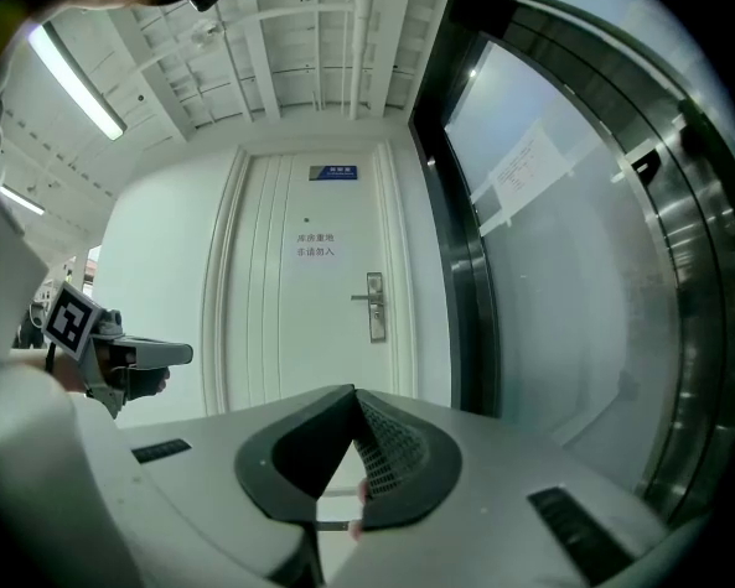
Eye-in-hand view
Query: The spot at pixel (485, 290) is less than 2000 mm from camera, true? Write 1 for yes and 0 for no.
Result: 1
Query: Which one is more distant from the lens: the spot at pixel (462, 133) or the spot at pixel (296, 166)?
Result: The spot at pixel (296, 166)
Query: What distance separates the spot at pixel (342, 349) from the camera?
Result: Roughly 843 mm
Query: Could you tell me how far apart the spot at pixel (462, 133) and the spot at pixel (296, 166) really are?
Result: Roughly 988 mm
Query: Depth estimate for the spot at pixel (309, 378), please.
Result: Roughly 799 mm
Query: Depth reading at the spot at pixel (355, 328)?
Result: Roughly 868 mm
